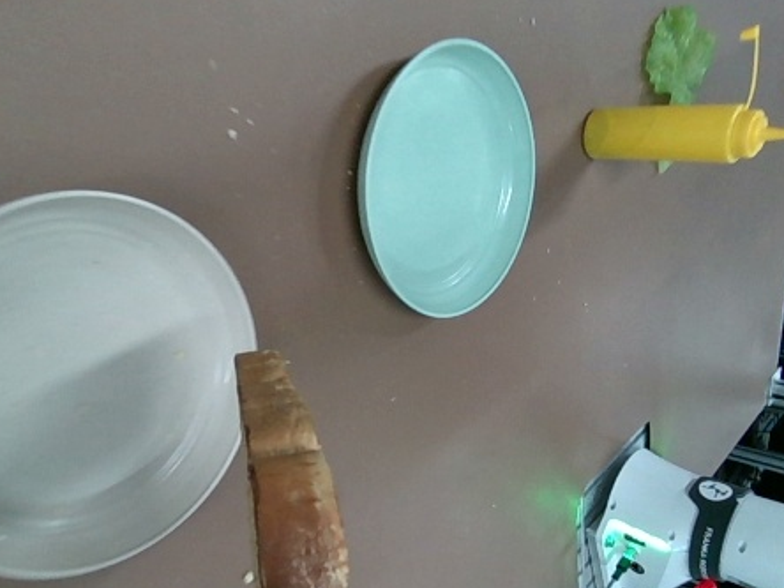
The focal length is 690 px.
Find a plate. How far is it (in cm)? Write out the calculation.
Location: (46, 389)
Opposite edges: (21, 577), (84, 192)
Apparent size = sqrt((84 - 21)**2 + (577 - 192)**2) = 390 px
Physical size ~ 19.8 cm
Distance from the camera = focal length * physical size / apparent size = 690 * 19.8 / 390 = 35.0 cm
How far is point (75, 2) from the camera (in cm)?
33.0
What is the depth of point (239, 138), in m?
0.408
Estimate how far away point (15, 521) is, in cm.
35.2
